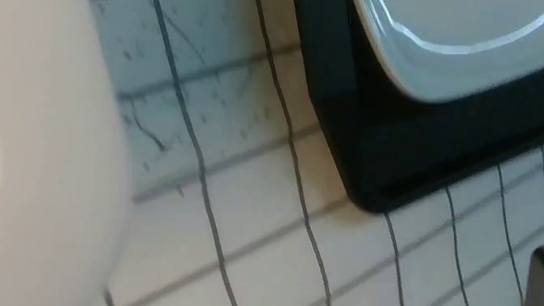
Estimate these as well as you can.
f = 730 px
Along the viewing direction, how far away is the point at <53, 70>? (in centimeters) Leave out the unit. 10.2
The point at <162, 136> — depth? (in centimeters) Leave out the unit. 27.6
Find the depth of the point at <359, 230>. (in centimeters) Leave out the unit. 34.4
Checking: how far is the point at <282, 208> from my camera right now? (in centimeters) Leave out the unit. 31.5
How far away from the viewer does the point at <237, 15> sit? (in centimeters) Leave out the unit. 29.5
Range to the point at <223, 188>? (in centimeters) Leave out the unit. 29.5
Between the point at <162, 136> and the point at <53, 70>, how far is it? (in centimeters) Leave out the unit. 17.5
